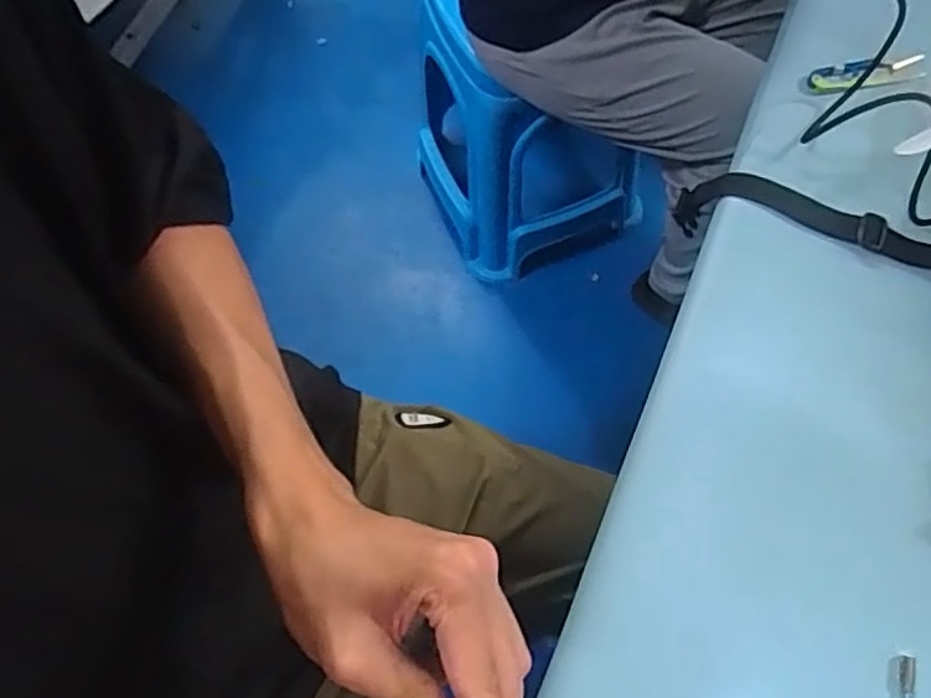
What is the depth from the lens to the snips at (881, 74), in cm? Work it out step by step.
Edge pixels: (804, 81), (922, 61)
Physical size across the line of sight ≈ 10.5 cm
Apparent size = √((922 - 804)² + (81 - 61)²) = 120 px
Focal length ≈ 710 px
Depth = focal length × physical size / apparent size = 710 × 10.5 / 120 = 62.1 cm
